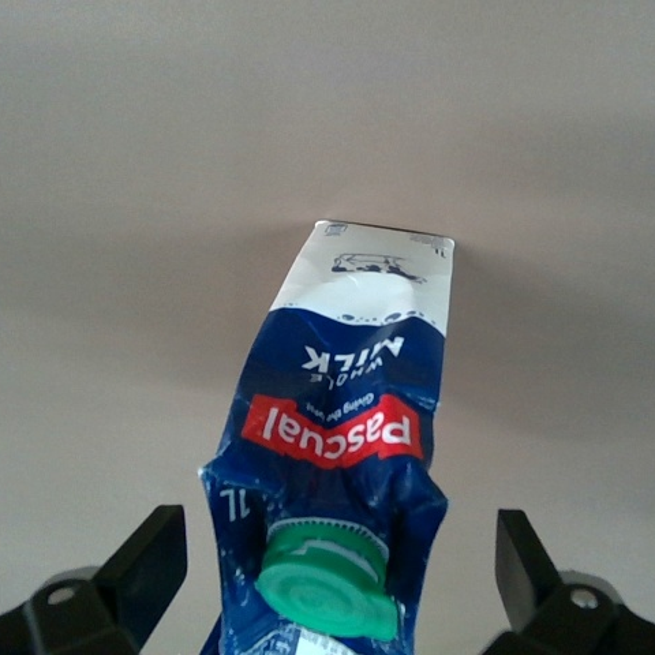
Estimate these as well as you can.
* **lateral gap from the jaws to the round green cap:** left: 0.3 centimeters
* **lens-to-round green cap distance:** 11.6 centimeters
